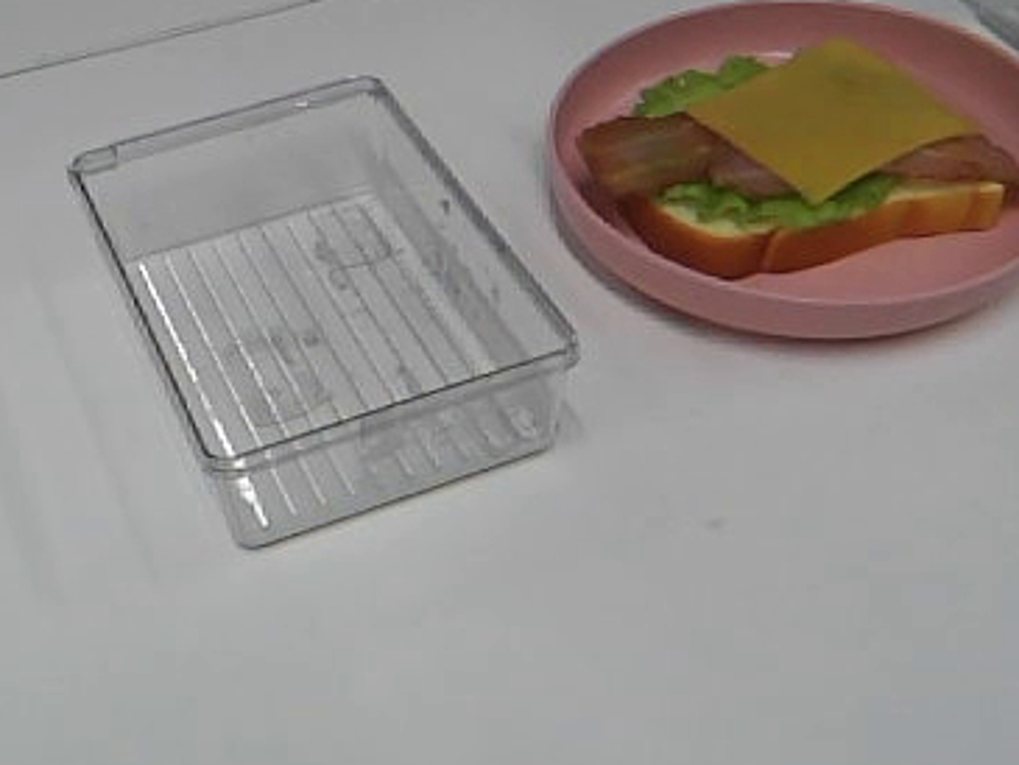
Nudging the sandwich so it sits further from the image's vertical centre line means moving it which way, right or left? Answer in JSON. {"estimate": "right"}
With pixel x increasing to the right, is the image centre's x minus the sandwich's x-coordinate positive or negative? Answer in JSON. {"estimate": "negative"}
